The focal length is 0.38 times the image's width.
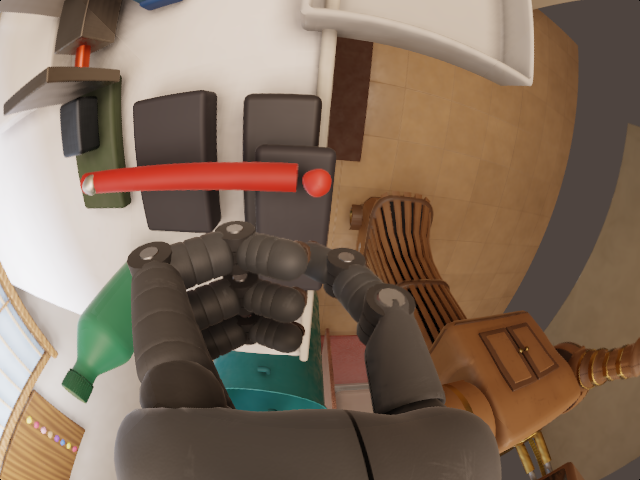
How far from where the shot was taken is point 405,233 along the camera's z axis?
1076 mm

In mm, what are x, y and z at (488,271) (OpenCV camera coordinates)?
(1440, 269, 1697)

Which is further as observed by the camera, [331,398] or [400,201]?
[331,398]

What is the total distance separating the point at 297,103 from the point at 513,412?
0.59 m

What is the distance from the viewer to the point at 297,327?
0.11 meters

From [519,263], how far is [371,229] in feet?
5.62

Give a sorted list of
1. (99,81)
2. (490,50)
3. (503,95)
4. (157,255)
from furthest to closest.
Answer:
(503,95)
(490,50)
(99,81)
(157,255)

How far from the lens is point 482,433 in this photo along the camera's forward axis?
0.03 meters

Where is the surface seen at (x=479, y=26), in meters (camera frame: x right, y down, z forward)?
(0.264, -0.353, 0.221)

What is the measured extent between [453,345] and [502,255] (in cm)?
173.8

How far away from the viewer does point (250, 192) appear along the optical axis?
284mm

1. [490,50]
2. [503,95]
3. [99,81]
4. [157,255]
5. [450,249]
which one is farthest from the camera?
[450,249]

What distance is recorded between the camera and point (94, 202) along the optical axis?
297 mm

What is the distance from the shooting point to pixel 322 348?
199.1 cm

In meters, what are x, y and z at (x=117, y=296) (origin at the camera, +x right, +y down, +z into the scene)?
(-0.291, 0.081, 0.254)

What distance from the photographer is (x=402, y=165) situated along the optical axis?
1266mm

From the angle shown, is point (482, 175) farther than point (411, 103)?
Yes

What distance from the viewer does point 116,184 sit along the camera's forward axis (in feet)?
0.69

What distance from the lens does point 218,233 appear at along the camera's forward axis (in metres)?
0.08

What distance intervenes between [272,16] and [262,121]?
0.553ft

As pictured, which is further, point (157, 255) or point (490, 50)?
point (490, 50)

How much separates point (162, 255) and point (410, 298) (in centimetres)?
9.4

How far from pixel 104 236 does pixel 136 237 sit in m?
0.10
